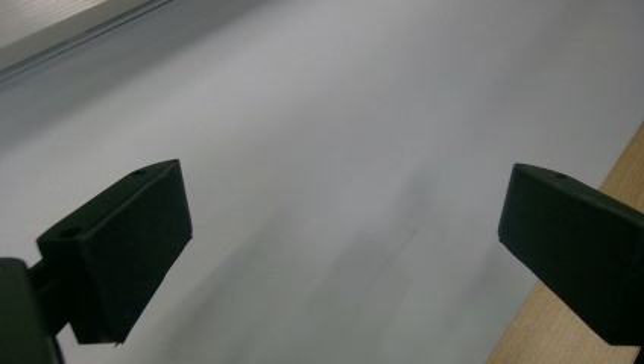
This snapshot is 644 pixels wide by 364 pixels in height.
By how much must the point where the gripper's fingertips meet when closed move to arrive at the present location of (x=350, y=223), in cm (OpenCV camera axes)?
(0.1, 1.4, 1.9)

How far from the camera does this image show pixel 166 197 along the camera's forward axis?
3.23 inches

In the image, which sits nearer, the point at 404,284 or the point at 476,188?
the point at 404,284

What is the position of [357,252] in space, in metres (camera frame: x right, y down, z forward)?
(0.013, 0.027, 0.125)

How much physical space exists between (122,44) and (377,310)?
0.19 meters

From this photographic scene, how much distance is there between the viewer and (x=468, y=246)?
0.13m

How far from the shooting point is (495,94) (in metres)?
0.17

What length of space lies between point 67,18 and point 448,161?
0.20m

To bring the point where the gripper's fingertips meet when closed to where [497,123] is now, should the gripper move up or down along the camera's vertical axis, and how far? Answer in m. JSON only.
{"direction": "up", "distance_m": 0.031}

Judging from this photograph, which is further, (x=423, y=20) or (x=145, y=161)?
(x=423, y=20)

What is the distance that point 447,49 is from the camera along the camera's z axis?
0.608 feet

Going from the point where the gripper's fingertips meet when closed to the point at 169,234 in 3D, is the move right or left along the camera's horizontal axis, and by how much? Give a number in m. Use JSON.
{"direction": "left", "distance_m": 0.049}

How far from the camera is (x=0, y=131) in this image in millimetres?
148

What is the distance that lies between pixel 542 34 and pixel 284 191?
18.4 cm

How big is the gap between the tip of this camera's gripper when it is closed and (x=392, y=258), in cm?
3.4

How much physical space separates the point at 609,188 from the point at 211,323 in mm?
173

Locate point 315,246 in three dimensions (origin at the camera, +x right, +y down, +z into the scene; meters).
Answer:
(-0.003, 0.024, 0.125)

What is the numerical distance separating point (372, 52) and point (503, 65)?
2.85 inches

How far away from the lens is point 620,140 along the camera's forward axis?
0.517ft

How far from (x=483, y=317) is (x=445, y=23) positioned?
166 millimetres

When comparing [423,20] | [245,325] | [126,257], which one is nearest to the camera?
[126,257]

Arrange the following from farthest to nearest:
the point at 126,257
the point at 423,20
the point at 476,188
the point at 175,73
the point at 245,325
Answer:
the point at 423,20
the point at 175,73
the point at 476,188
the point at 245,325
the point at 126,257

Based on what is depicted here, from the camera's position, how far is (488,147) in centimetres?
15.2

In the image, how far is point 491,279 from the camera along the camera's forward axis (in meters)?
0.12

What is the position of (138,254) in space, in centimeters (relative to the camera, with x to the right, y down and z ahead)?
(-4.0, 1.6, 7.2)

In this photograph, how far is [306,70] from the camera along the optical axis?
0.567 feet

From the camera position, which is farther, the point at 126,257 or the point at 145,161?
the point at 145,161
